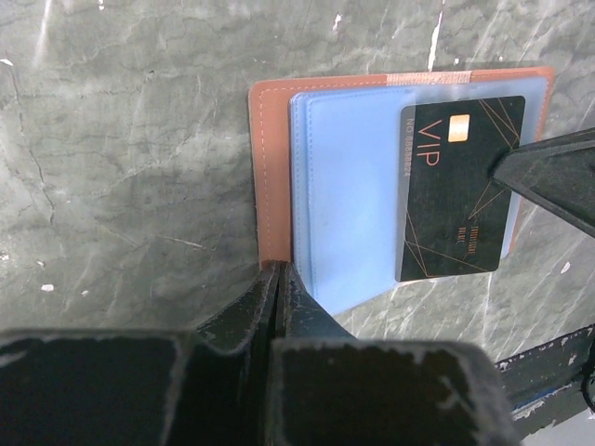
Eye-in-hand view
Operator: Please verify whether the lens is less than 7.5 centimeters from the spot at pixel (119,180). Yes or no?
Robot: no
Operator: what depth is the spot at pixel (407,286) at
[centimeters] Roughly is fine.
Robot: about 20 centimeters
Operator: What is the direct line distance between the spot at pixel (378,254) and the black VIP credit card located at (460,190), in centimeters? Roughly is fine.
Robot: about 5 centimeters
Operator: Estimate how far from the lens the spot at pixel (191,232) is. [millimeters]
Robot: about 134 millimeters
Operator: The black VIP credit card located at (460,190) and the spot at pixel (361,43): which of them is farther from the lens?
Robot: the black VIP credit card located at (460,190)
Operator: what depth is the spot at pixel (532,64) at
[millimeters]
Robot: about 180 millimeters
